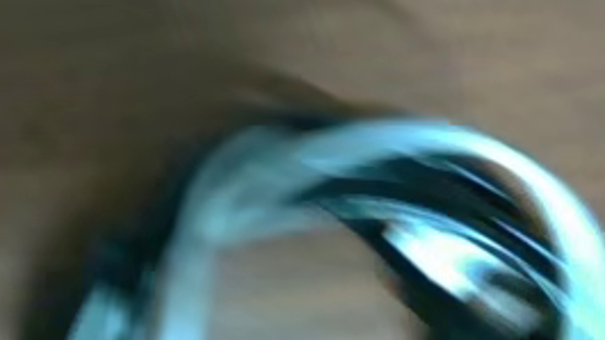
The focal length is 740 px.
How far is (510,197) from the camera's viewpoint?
0.170 meters

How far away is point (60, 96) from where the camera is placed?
14.9 centimetres

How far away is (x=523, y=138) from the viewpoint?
0.179 meters

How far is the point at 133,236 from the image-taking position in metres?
0.153

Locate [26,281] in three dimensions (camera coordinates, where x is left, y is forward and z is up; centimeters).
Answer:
(5.7, 14.6, -2.3)

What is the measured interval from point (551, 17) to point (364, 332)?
8.3cm

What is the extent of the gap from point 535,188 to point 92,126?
9.8cm

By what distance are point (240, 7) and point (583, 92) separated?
0.081 metres

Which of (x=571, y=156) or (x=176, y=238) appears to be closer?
(x=176, y=238)

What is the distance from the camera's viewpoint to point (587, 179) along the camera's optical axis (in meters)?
0.184

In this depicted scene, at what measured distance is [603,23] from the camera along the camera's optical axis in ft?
0.607

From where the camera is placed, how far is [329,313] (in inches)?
6.51

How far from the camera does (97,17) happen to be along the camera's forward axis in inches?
5.95

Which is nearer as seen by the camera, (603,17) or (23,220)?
(23,220)

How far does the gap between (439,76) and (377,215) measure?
35 mm

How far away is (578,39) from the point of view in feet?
0.601

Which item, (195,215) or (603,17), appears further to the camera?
(603,17)

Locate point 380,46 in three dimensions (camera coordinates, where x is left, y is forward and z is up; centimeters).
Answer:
(-1.6, 16.9, 2.7)

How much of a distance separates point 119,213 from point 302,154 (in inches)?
1.58

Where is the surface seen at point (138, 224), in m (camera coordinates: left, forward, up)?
(0.035, 0.153, -0.012)
